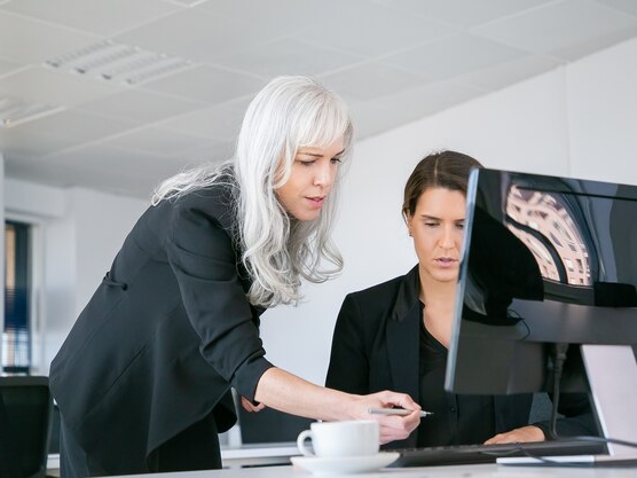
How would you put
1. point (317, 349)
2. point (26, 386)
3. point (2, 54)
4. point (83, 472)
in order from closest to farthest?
point (83, 472) < point (26, 386) < point (2, 54) < point (317, 349)

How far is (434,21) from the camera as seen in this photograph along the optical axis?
214 inches

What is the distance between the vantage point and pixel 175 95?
6.58m

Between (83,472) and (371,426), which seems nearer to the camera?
(371,426)

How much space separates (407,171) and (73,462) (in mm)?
5690

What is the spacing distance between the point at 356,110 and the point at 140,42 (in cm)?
185

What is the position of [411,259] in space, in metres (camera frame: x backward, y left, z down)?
(-7.25, -0.64, 0.14)

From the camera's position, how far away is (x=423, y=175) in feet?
7.31

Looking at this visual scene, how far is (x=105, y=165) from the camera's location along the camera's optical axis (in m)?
8.34

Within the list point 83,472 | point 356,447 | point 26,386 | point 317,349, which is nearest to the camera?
point 356,447

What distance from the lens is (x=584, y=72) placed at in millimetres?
6166

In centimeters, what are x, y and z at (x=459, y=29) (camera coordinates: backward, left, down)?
(-556, -75, -111)

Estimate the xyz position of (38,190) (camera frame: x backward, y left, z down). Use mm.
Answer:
(-8933, 2366, -407)

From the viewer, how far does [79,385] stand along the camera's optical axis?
1.85 meters

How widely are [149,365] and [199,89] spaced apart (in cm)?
479

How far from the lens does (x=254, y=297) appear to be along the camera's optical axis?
5.72 feet

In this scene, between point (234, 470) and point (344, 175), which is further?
point (344, 175)

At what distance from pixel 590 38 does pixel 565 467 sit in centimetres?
484

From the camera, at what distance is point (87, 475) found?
1.83 metres

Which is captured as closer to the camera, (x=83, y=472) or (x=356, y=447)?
(x=356, y=447)

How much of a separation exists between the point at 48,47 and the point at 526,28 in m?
2.56

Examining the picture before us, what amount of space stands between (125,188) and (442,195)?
7259mm

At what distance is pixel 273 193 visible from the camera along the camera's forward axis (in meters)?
1.73
